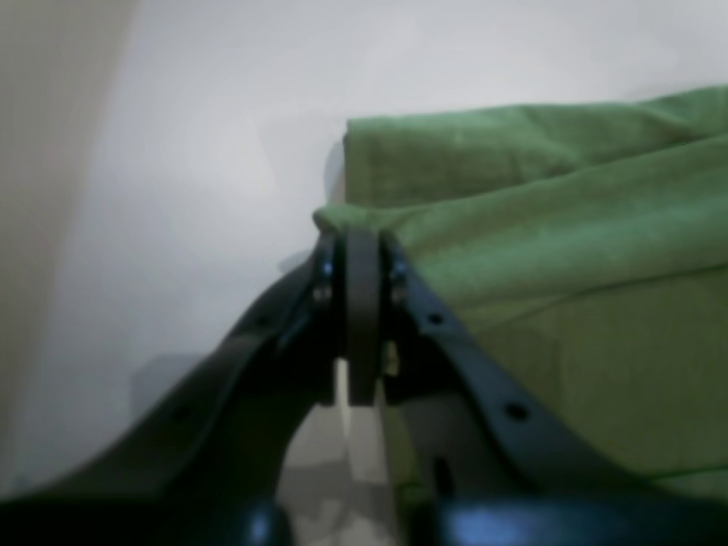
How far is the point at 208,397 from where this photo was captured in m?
0.063

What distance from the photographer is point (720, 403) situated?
0.155 metres

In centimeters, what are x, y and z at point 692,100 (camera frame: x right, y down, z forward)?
(12.3, -6.5, 15.6)

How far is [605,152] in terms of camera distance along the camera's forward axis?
0.157 metres

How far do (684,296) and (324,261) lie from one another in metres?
0.140

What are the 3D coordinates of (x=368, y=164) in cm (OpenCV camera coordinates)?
(0.2, -3.9, 15.0)

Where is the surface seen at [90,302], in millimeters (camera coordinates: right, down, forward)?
(-110, 12, 162)

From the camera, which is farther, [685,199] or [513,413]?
[685,199]

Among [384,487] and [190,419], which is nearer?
[190,419]

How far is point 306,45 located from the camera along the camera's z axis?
0.518 ft

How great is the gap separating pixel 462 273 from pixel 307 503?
0.109 metres

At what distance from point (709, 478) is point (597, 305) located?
0.257 ft

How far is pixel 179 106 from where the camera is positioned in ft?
0.524

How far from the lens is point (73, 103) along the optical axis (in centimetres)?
16.0

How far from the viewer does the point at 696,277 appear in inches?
6.10

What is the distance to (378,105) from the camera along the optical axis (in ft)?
0.518

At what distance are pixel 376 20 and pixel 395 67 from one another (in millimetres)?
20

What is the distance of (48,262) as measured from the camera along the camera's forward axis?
162 mm

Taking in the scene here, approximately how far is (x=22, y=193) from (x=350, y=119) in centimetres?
13.5
